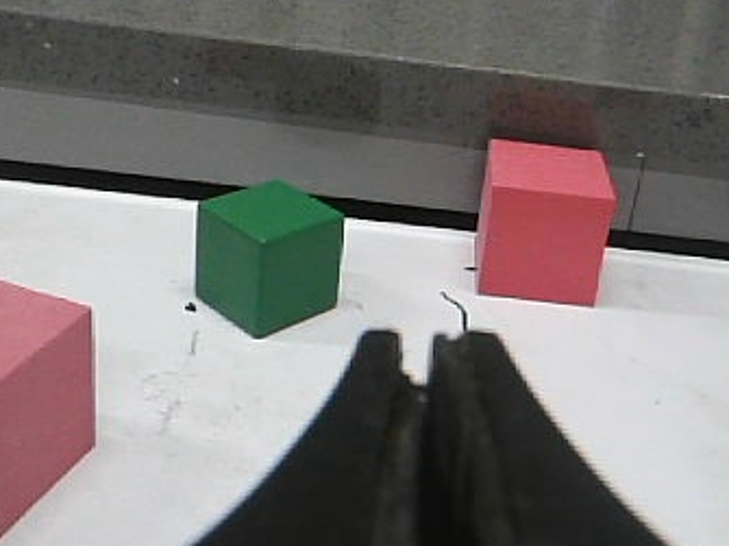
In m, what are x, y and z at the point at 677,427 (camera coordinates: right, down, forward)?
(0.131, 0.064, 0.446)

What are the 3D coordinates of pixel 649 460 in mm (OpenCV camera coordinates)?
(113, 74, 426)

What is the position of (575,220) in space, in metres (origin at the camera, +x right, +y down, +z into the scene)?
(0.100, -0.025, 0.502)

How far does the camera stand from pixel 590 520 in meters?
0.081

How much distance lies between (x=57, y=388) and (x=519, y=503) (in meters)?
0.313

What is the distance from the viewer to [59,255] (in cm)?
53.0

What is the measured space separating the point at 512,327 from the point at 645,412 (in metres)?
0.078

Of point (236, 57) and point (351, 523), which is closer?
point (351, 523)

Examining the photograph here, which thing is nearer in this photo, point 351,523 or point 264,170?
point 351,523

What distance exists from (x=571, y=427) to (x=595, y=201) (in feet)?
0.373

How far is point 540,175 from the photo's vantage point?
51.2 centimetres

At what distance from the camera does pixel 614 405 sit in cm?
45.7

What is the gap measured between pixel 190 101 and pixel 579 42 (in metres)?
0.223

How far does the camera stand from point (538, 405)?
0.335ft

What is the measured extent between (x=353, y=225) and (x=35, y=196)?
169 millimetres

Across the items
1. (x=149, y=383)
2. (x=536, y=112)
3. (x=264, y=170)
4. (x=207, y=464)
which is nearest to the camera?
(x=207, y=464)

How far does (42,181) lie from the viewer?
604 millimetres

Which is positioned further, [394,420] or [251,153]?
[251,153]

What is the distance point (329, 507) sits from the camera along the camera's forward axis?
0.082m

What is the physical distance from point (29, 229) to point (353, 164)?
16.8 centimetres

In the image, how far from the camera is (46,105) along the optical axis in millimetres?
582

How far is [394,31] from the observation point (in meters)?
0.589

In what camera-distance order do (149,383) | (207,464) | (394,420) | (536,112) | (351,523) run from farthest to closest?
1. (536,112)
2. (149,383)
3. (207,464)
4. (394,420)
5. (351,523)
